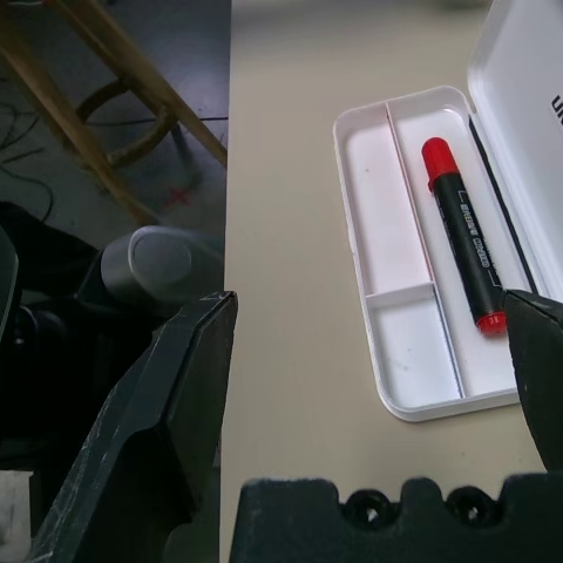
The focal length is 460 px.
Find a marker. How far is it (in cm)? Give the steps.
Location: (480, 280)
Edge pixels: (449, 241), (481, 230)
Span in the image = sqrt((481 - 449)^2 + (241 - 230)^2) = 34 px
Physical span: about 1.7 cm
Depth = focal length * physical span / span in the image = 460 * 1.7 / 34 = 23.0 cm
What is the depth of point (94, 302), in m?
0.416
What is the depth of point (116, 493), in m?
0.069
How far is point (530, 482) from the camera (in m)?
0.062
